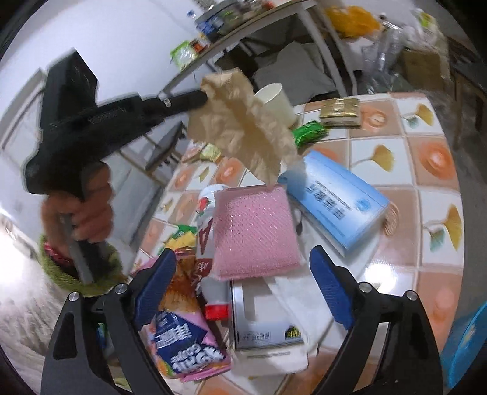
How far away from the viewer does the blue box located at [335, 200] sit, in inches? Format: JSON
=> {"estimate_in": 6.9}
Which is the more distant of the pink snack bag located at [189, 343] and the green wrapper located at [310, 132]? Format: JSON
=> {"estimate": "green wrapper"}
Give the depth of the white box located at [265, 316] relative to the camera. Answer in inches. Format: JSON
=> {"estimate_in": 6.2}
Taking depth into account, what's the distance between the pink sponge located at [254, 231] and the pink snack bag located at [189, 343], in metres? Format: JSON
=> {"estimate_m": 0.154}
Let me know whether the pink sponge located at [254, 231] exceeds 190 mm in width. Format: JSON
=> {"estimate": false}
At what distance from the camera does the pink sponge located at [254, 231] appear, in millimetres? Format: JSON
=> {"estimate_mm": 178}
